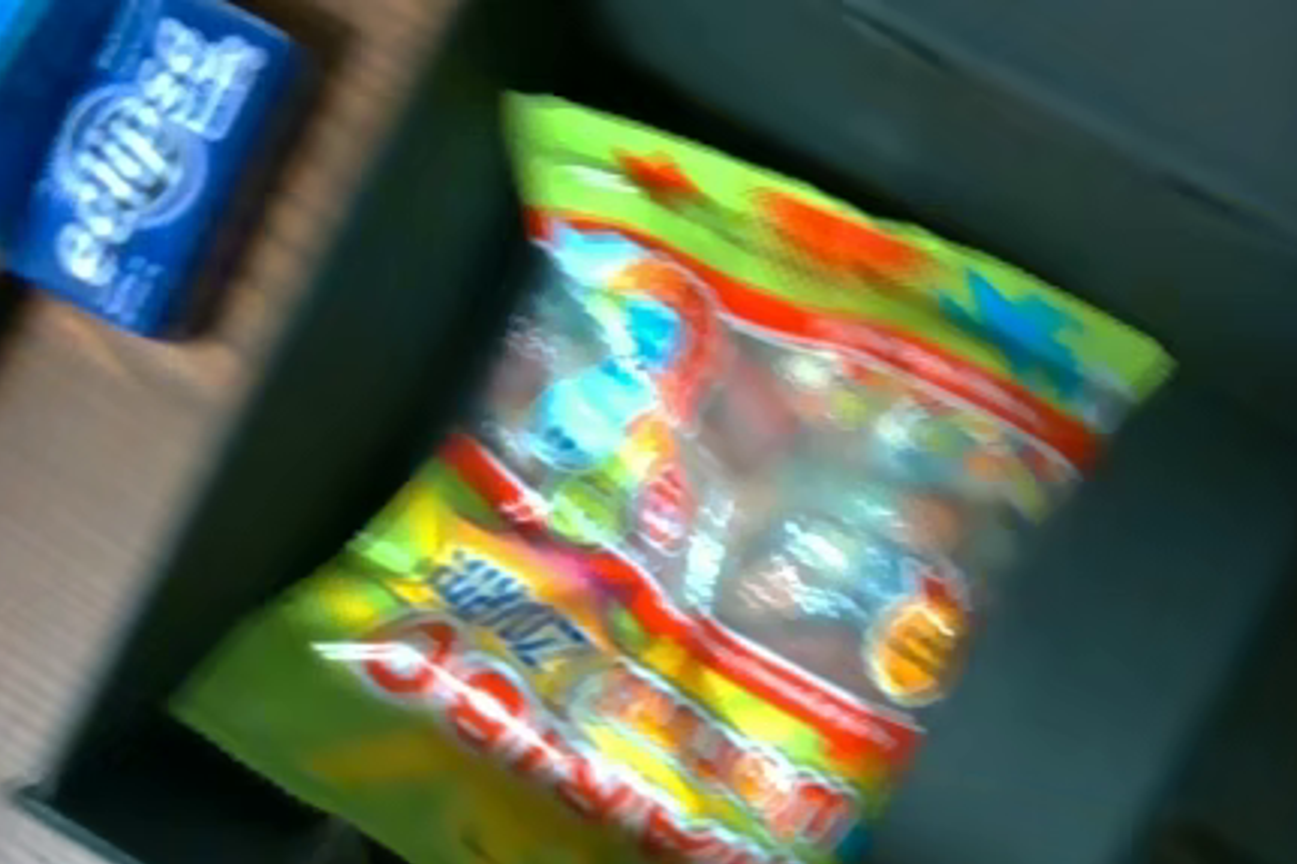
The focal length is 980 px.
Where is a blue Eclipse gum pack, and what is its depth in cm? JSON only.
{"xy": [176, 121], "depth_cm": 21.7}
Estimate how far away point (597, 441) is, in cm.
21.5
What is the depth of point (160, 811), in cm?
18.0
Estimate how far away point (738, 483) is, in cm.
20.8
